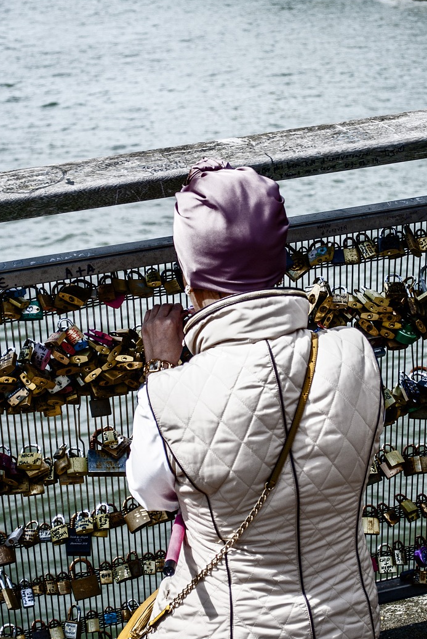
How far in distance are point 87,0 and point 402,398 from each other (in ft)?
175

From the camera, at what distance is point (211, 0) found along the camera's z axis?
46691 mm

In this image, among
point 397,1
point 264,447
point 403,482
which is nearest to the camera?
point 264,447

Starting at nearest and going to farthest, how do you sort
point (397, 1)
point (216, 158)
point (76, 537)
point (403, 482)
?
point (216, 158)
point (76, 537)
point (403, 482)
point (397, 1)

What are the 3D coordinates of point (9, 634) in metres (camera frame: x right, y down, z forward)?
(-0.52, 0.80, 2.35)

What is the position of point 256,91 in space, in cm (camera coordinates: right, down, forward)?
(127, -669, 2682)

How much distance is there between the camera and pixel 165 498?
1342mm

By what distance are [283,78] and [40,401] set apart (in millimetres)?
27569

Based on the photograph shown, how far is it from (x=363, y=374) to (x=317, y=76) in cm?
2805

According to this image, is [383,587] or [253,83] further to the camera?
[253,83]

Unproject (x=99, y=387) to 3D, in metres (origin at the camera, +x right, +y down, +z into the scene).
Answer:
(-0.26, 0.15, 2.07)

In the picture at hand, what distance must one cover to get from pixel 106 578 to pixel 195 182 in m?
1.35

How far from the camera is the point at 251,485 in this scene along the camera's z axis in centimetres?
125

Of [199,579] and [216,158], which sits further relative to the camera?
[216,158]

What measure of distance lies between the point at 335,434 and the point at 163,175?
76 centimetres

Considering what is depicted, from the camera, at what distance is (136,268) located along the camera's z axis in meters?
1.96

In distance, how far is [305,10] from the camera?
4051 cm

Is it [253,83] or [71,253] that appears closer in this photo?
[71,253]

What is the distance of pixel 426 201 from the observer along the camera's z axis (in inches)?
82.0

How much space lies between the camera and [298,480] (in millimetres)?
1266

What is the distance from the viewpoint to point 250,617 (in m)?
1.32

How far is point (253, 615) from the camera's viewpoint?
132 cm

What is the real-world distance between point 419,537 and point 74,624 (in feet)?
3.11
